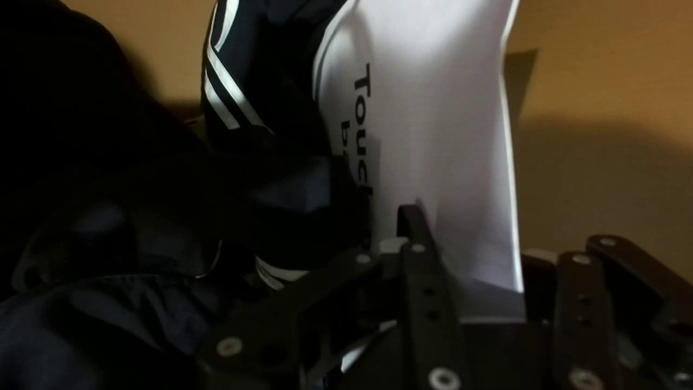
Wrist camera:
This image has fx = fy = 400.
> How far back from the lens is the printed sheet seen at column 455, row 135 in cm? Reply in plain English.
The printed sheet seen at column 455, row 135 appears at a camera distance of 12.5cm.
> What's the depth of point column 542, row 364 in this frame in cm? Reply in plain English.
In camera coordinates, point column 542, row 364 has a depth of 7.7cm.
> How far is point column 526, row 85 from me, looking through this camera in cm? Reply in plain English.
The range from the camera to point column 526, row 85 is 29.3cm.
